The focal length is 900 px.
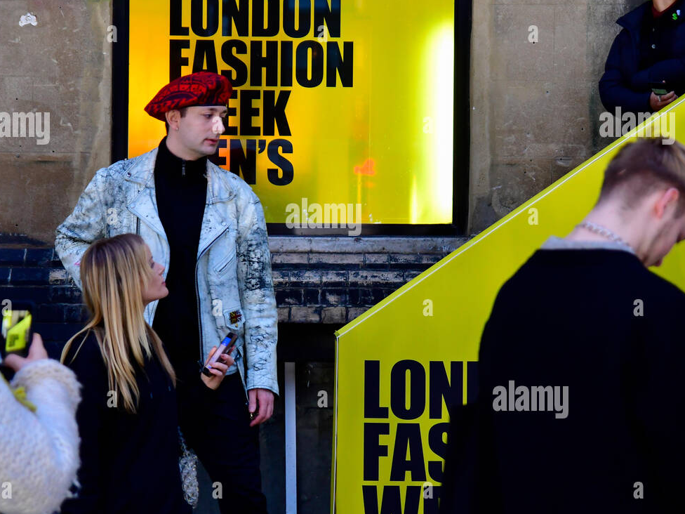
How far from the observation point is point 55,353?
5725 mm

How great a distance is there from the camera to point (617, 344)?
2.77 meters

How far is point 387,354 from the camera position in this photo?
4670 millimetres

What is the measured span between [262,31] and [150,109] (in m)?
1.95

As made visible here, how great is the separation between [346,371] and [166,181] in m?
1.35

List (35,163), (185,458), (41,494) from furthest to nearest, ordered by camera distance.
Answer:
1. (35,163)
2. (185,458)
3. (41,494)

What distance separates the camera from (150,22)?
6.37m

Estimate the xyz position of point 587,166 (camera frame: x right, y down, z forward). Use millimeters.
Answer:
(1248, -463, 4602)

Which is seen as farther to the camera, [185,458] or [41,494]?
[185,458]

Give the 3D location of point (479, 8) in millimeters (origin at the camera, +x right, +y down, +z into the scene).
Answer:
(969, -1758, 6364)

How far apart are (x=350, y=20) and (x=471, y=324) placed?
280cm

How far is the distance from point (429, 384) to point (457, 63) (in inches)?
108

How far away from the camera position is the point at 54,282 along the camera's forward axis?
19.6ft

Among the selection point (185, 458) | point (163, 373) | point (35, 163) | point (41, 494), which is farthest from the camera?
point (35, 163)

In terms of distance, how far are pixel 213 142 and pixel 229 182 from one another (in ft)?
0.73

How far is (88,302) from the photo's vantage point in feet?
11.0

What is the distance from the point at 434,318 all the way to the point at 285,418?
5.50 feet

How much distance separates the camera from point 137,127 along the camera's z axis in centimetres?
640

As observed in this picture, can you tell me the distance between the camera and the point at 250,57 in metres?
6.43

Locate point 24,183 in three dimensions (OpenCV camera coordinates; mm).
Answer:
(-2223, -512, 6236)

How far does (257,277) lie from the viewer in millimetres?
4594

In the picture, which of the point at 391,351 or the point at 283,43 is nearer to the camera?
the point at 391,351
